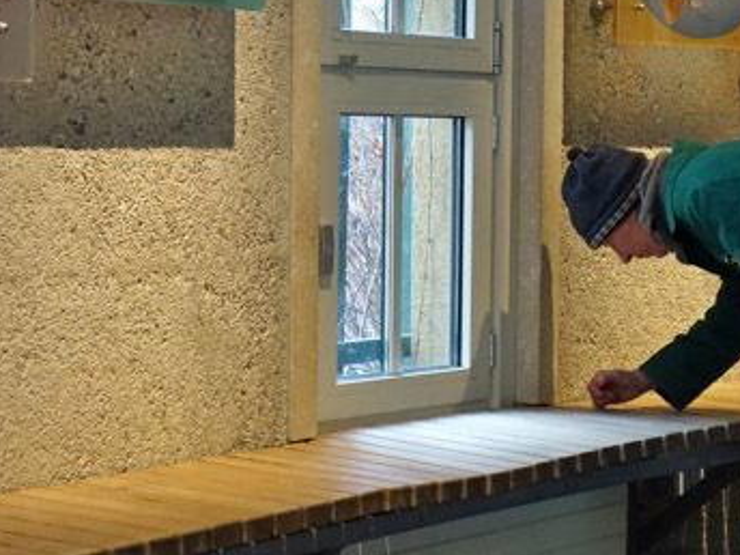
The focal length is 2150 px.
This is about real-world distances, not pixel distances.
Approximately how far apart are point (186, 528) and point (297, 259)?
4.16 ft

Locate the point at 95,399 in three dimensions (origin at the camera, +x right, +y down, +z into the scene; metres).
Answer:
(-0.63, 0.28, 4.99)

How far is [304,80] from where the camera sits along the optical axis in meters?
5.43

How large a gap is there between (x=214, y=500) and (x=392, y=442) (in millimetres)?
955

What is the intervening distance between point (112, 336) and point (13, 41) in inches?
29.9

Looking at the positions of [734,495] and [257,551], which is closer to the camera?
[257,551]

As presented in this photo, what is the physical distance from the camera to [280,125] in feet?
17.7

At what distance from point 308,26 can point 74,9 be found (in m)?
0.75

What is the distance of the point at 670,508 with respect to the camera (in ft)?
20.8

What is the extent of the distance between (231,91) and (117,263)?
55 centimetres

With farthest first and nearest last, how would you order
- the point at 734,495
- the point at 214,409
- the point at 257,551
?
the point at 734,495 > the point at 214,409 > the point at 257,551

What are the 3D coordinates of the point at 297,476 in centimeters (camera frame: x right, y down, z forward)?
(-17, 45, 496)

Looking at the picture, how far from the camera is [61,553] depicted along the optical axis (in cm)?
406

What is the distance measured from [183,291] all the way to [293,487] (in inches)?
25.1

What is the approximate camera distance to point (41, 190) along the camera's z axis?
4.83 m

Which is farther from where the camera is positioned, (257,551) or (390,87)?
(390,87)

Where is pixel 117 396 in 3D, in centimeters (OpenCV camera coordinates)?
(-59, 28, 504)

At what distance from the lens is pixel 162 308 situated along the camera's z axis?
16.9 ft

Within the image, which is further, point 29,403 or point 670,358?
point 670,358

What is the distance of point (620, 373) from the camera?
228 inches

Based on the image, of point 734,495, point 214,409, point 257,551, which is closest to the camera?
point 257,551

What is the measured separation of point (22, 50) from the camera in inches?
184

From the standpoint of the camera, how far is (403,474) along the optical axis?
499cm
